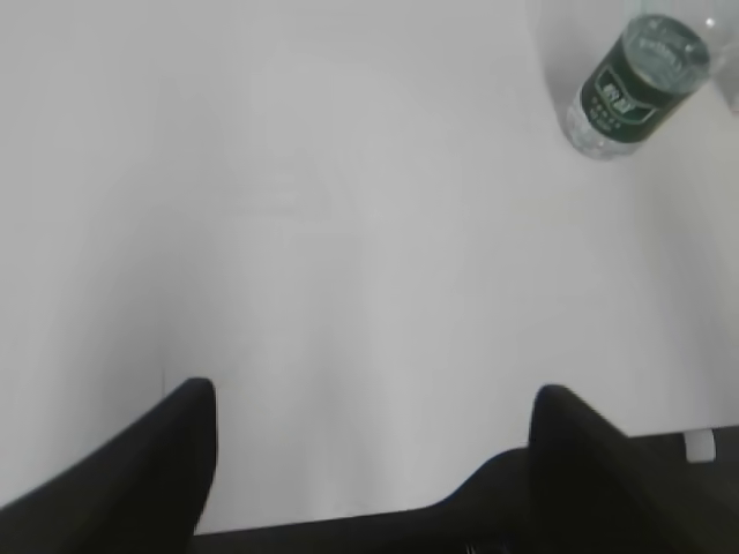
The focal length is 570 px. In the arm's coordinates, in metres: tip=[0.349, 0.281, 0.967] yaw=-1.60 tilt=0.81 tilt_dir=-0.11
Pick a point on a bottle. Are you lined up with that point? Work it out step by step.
Bottle: pixel (631, 85)
Going straight down, the gripper lands at: (341, 479)
Gap right in the picture ≈ 0.162 m
Gap up in the picture ≈ 0.216 m
Picture right, in the arm's axes = (cos(yaw), sin(yaw)) = (cos(-1.60), sin(-1.60)) = (-0.029, -1.000)
Picture up, in the arm's axes = (-sin(yaw), cos(yaw)) = (1.000, -0.029)
Move = gap right × picture right + gap up × picture up = 0.162 × (-0.029, -1.000) + 0.216 × (1.000, -0.029) = (0.211, -0.168) m
Target = tip + move = (0.349, 0.281) + (0.211, -0.168) = (0.560, 0.113) m
Length of the move = √(0.211² + (-0.168)²) = 0.270 m
Lined up (within 0.02 m)? 0.270 ≥ 0.02, so no
